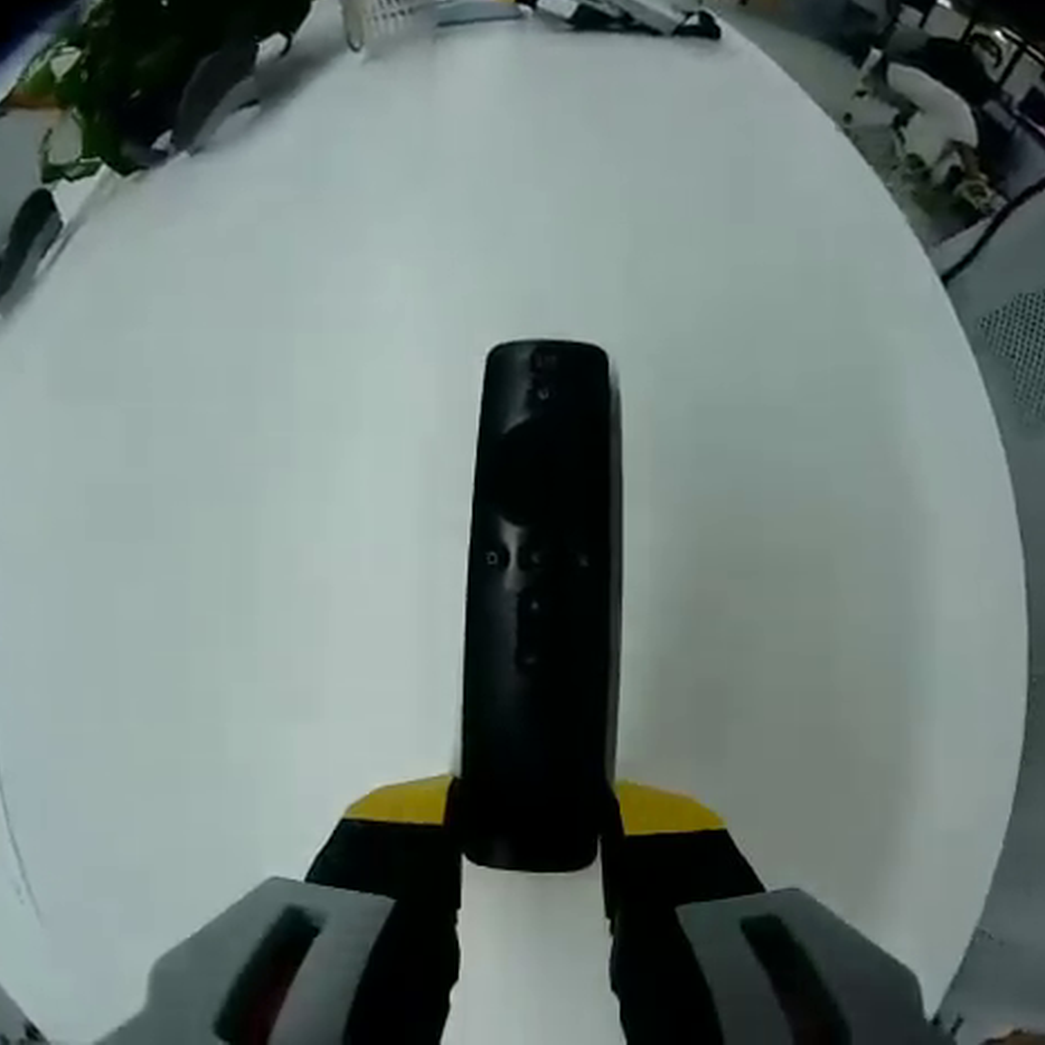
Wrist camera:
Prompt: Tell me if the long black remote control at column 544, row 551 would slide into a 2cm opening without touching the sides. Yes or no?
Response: No.

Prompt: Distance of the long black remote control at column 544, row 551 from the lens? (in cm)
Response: 11.7

